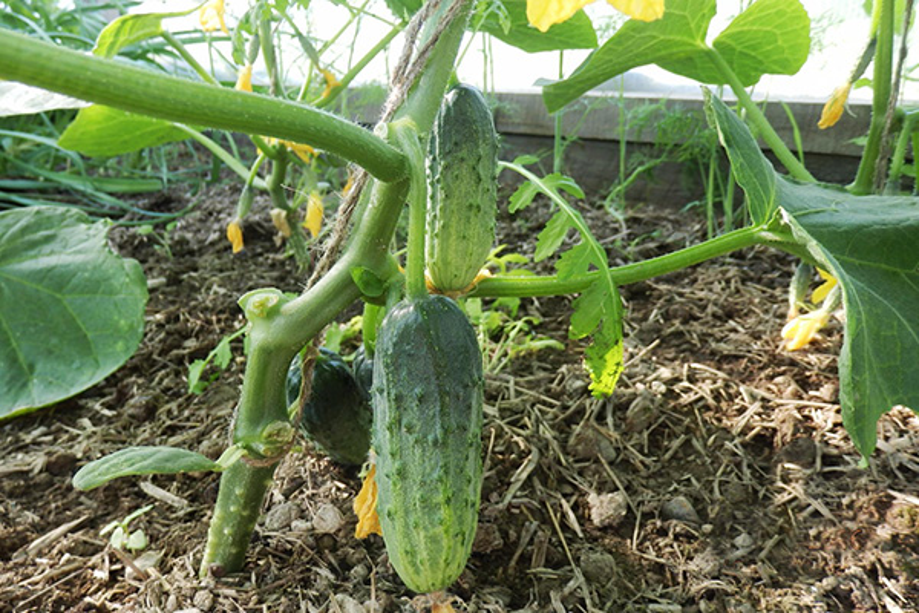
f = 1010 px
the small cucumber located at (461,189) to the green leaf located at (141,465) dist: 6.5 inches
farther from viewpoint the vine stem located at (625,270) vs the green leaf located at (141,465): the vine stem
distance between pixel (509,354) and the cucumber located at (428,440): 9.3 inches
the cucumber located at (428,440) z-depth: 13.5 inches
